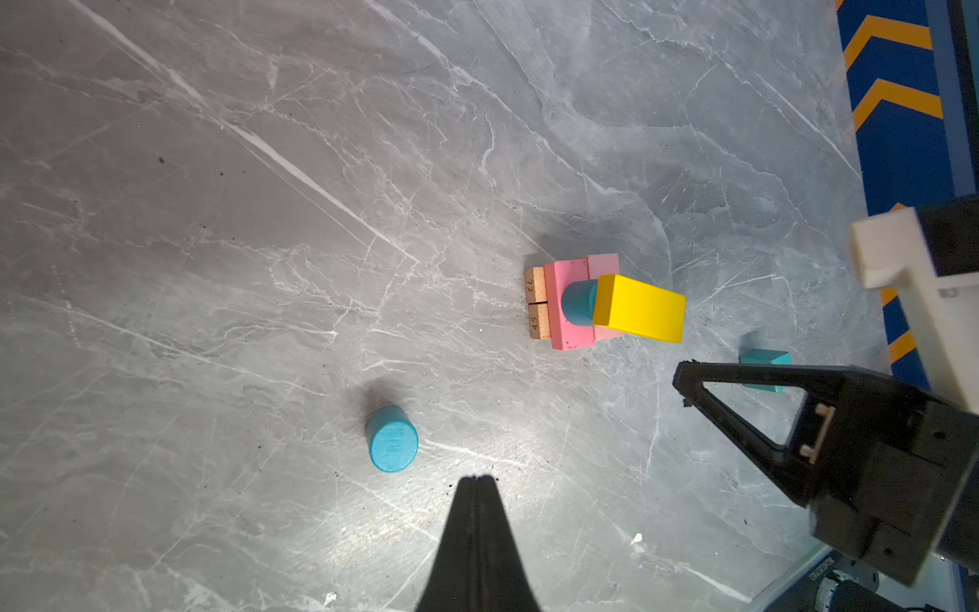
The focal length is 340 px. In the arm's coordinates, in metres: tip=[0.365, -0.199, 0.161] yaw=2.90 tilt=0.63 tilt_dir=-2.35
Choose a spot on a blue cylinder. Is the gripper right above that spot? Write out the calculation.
Blue cylinder: at (392, 436)
Where the gripper would land: (396, 396)
Error right in the picture ≈ -0.006 m
Error up in the picture ≈ -0.016 m
Picture right, in the arm's axes = (cos(yaw), sin(yaw)) = (cos(2.90), sin(2.90)) = (-0.971, 0.239)
Picture up, in the arm's axes = (-sin(yaw), cos(yaw)) = (-0.239, -0.971)
Move = error right · picture right + error up · picture up = -0.006 · (-0.971, 0.239) + (-0.016) · (-0.239, -0.971) = (0.010, 0.014) m
New position = tip + move = (0.365, -0.199) + (0.010, 0.014) = (0.375, -0.185) m
Distance to move = √(0.010² + 0.014²) = 0.017 m
Lined up (within 0.02 m)? 0.017 < 0.02, so yes
